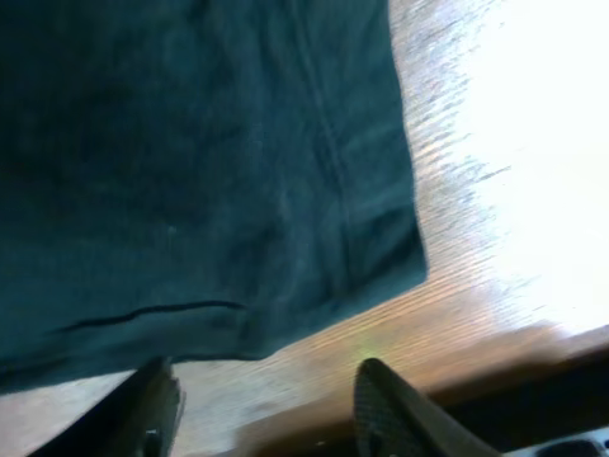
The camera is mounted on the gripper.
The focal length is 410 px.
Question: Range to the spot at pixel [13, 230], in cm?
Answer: 12.9

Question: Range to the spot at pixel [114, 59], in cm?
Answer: 10.1

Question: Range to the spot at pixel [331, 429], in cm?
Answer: 22.1

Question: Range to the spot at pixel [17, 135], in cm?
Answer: 11.0

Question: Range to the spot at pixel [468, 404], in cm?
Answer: 21.0

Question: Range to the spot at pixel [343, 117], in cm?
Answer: 11.7

